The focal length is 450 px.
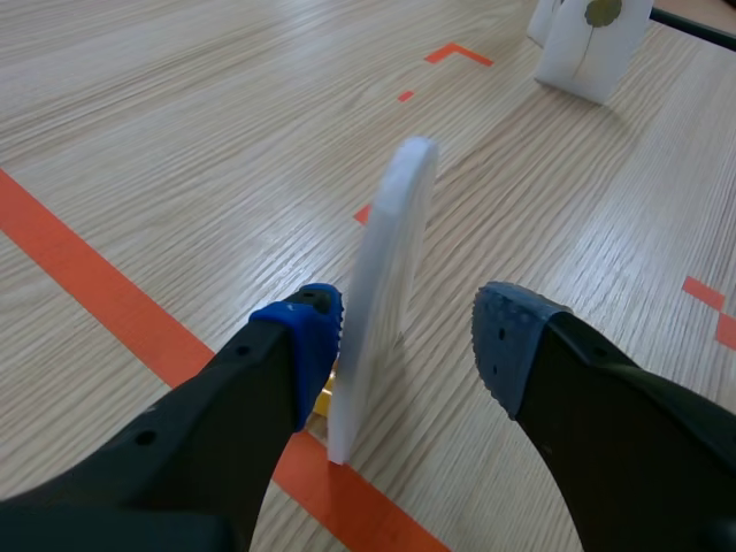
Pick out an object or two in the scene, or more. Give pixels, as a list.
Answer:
- leaf card [386, 265]

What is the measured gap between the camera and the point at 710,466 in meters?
0.07

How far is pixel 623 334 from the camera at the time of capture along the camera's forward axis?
0.676 feet

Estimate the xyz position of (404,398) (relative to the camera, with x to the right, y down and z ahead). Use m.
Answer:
(0.012, 0.043, 0.173)

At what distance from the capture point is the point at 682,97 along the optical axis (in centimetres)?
35.9

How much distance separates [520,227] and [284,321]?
6.67 inches

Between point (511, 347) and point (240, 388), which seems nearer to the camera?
point (240, 388)

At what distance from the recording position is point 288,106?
0.28 m

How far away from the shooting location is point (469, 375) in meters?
0.18

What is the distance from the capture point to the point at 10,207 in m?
0.20

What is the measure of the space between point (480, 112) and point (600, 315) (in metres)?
0.16

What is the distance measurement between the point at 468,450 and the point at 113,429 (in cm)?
12.4

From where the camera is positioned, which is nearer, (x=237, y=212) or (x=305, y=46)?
(x=237, y=212)

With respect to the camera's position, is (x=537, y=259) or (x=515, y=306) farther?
(x=537, y=259)

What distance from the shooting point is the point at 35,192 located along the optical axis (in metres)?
0.21

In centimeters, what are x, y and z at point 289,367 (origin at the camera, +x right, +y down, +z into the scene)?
(-2.0, 2.0, 11.2)

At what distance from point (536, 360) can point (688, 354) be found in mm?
139

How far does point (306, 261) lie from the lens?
206 millimetres
